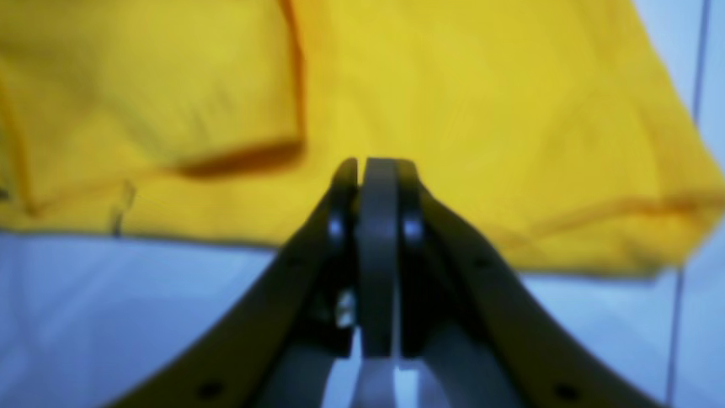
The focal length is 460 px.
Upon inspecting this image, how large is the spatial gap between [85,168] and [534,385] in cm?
19.0

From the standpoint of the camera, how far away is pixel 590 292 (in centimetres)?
13.5

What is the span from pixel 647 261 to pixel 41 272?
8.92 inches

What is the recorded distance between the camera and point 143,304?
18.0 centimetres

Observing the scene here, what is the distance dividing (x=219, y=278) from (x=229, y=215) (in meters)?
0.024

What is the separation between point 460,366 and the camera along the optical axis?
0.078 metres

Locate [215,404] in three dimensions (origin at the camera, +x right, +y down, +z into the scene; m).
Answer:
(-0.018, 0.024, 0.056)

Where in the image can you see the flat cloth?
(435, 52)

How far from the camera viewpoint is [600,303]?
5.26 inches

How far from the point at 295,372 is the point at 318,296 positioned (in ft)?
0.048

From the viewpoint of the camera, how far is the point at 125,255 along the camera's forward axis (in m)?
0.184

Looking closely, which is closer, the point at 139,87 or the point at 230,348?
the point at 230,348

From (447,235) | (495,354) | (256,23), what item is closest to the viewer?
(495,354)

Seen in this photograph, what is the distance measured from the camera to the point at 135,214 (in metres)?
0.182

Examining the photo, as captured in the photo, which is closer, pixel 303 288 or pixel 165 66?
pixel 303 288

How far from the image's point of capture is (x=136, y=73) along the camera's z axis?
17.7 centimetres

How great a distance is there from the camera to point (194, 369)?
0.062 m

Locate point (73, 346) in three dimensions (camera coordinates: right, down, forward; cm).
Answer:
(-11.6, 5.8, 18.9)
